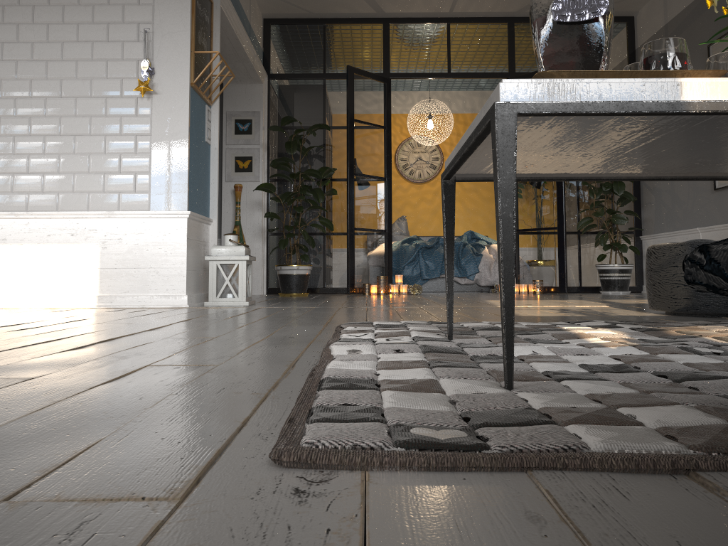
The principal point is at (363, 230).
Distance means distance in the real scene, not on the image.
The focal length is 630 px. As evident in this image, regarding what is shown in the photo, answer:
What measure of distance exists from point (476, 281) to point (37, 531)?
6.77 m

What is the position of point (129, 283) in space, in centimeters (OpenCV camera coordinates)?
(-145, 33, 389)

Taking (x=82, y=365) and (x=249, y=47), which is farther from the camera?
(x=249, y=47)

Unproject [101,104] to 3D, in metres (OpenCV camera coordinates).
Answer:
(-1.65, -0.79, 3.95)

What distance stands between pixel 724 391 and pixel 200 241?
12.0 ft

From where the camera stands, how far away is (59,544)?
45 centimetres

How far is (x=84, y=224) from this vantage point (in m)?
3.92

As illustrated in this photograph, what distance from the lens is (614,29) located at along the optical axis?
6848 millimetres

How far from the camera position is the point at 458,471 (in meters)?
0.62

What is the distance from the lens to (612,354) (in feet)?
4.53

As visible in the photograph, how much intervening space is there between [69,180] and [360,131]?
3174 mm

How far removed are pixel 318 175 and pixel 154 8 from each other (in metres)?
2.60

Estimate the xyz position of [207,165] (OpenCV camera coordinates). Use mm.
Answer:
(-1102, -457, 4441)

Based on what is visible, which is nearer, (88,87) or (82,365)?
(82,365)

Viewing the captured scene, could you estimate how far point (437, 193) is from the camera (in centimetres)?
940

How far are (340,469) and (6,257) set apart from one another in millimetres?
3951

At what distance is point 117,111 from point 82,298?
3.88 feet

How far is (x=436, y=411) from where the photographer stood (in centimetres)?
83

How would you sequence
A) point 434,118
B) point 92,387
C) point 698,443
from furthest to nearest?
point 434,118, point 92,387, point 698,443

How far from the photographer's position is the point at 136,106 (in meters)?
3.95

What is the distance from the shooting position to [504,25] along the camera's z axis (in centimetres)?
686

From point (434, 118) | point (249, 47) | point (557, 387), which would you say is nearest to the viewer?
point (557, 387)

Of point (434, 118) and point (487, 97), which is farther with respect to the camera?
point (487, 97)
